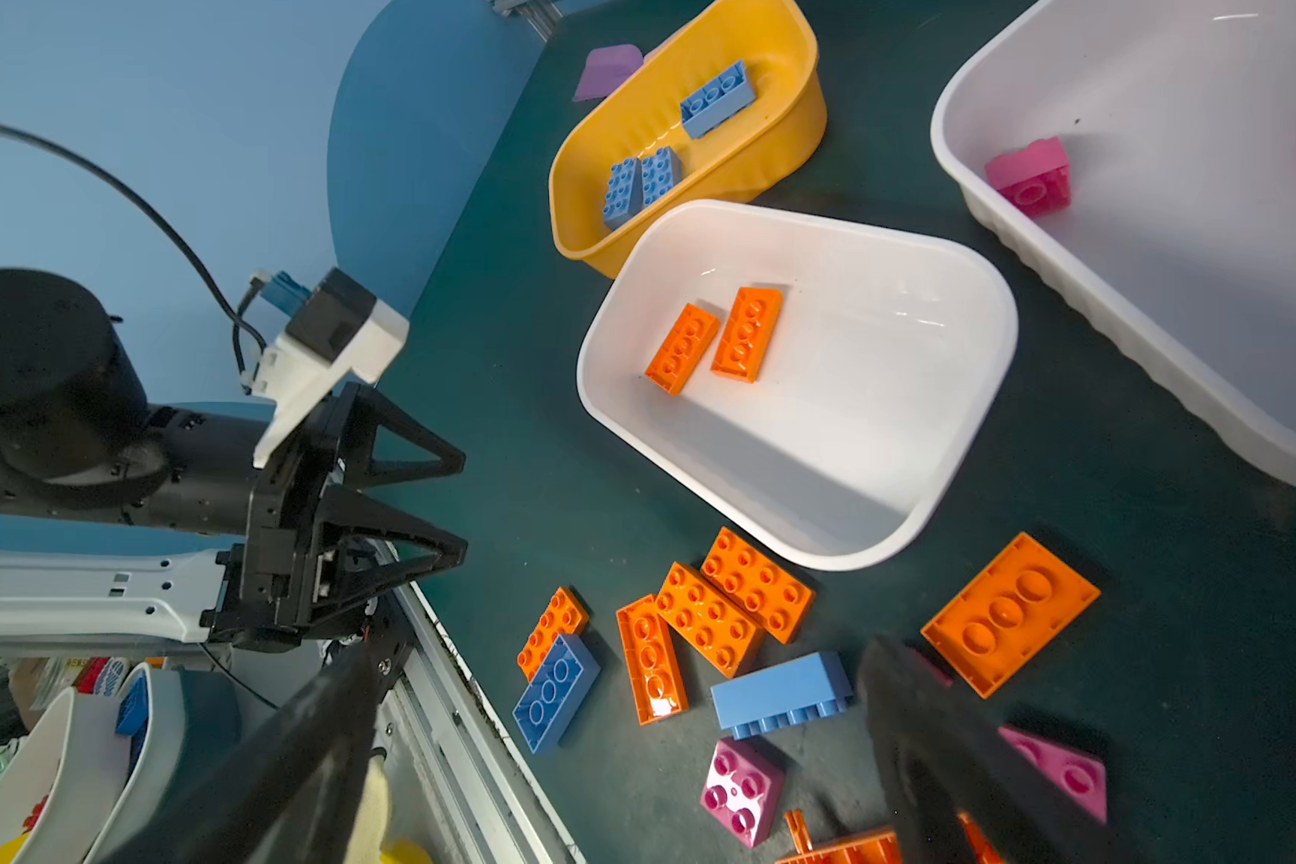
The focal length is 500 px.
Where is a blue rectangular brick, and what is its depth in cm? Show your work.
Location: (801, 690)
Opposite edges: (717, 714), (846, 677)
Size in pixels = sqrt((846 - 717)^2 + (714 - 677)^2) = 134 px
True size ≈ 6.9 cm
Distance from the camera = focal length * true size / size in pixels = 500 * 6.9 / 134 = 25.7 cm
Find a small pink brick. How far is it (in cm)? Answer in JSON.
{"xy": [746, 781], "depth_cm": 25.8}
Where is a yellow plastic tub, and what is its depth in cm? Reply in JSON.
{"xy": [751, 28], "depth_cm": 43.7}
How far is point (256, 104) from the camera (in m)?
0.608
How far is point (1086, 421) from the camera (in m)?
0.239
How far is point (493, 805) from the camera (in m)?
0.368
